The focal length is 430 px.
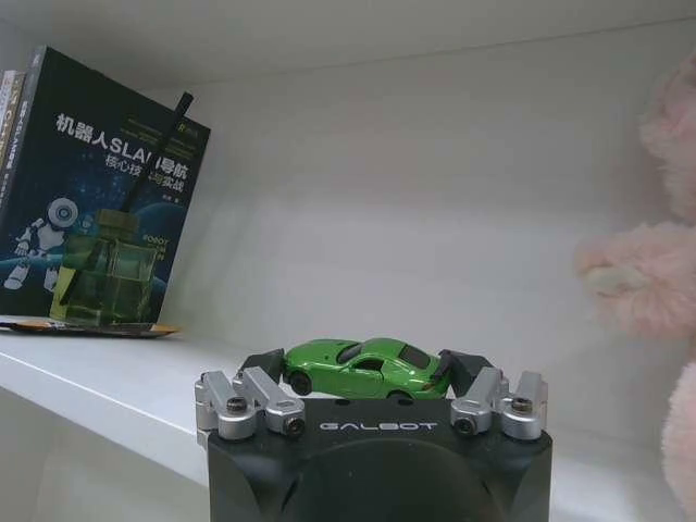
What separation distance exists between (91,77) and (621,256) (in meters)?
0.494

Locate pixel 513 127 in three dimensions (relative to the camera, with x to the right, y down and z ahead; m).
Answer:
(0.148, -0.118, 0.372)

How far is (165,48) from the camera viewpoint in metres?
0.497

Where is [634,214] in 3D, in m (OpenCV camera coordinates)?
(0.219, -0.036, 0.319)

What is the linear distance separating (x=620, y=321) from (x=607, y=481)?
77 mm

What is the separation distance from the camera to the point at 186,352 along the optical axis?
0.365 meters

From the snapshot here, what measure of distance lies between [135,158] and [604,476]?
511 mm

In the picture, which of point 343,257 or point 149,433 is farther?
point 343,257

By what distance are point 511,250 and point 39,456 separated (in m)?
0.671

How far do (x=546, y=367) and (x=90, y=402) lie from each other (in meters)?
0.307

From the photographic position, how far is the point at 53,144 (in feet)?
1.369

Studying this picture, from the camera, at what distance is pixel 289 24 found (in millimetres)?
413

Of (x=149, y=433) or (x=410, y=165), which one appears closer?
(x=149, y=433)

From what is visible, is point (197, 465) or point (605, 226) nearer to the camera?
point (197, 465)

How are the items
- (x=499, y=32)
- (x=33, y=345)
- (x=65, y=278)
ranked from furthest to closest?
(x=65, y=278) > (x=499, y=32) > (x=33, y=345)

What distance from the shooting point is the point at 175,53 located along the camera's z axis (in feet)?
1.653

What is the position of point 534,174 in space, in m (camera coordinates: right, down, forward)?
(0.160, -0.074, 0.358)

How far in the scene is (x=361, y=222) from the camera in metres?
0.427

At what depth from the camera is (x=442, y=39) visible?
1.299 feet

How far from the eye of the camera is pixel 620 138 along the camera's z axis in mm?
333

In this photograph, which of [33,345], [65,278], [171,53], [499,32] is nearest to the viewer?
[33,345]

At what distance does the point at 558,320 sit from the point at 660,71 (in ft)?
0.680

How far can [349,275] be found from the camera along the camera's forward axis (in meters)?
0.423
